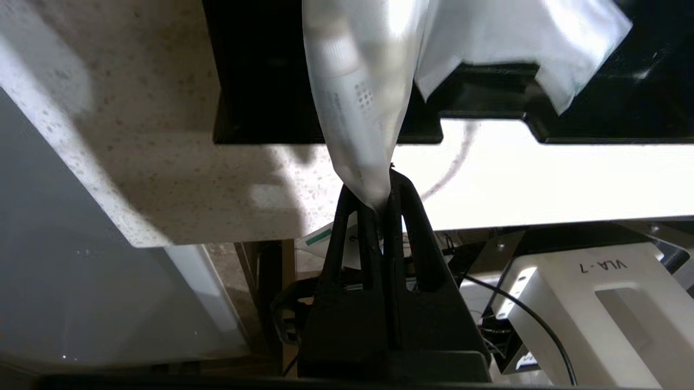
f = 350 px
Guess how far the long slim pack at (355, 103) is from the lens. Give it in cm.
9.1 centimeters
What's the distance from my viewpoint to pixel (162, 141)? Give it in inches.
7.3 inches
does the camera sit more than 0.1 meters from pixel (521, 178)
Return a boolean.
True
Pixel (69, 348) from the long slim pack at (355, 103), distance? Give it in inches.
39.4 inches
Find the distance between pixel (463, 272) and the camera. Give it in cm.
42.0 centimeters
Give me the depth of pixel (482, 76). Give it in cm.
15.0 centimeters
